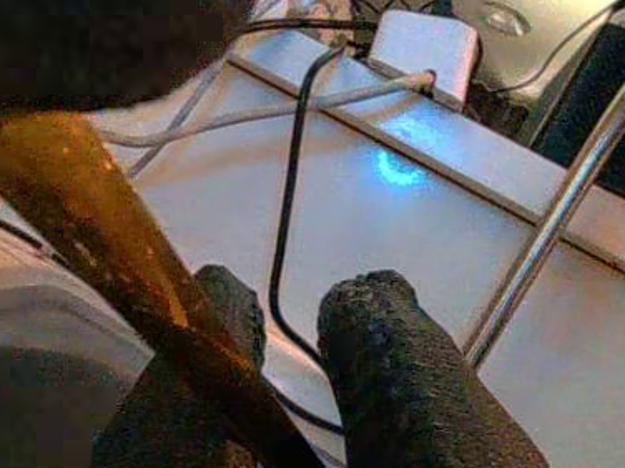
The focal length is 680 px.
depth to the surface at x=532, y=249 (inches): 16
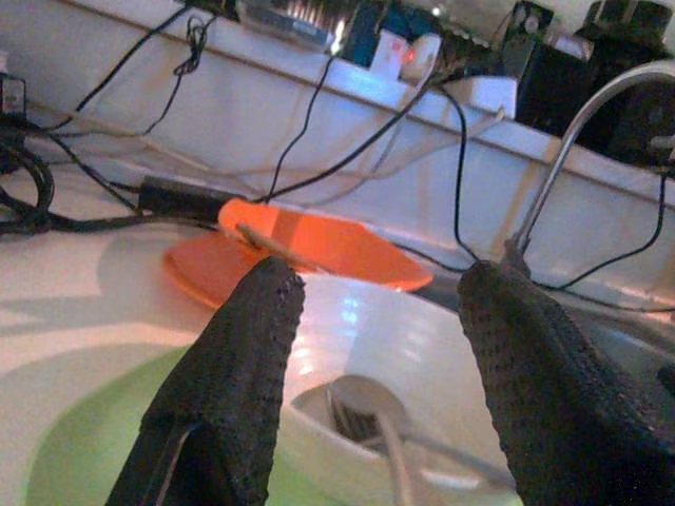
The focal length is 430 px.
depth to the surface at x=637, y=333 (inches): 26
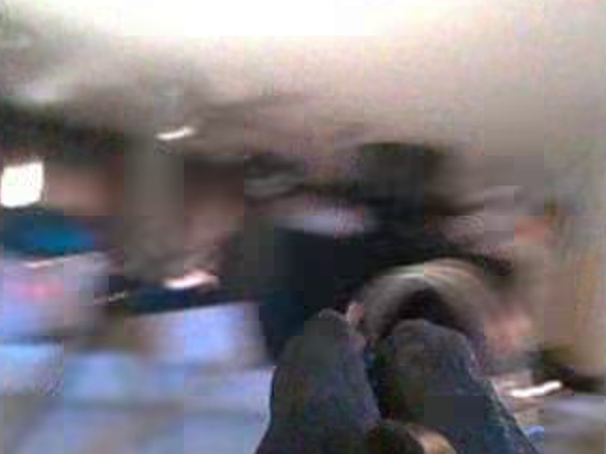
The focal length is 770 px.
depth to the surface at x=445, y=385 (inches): 3
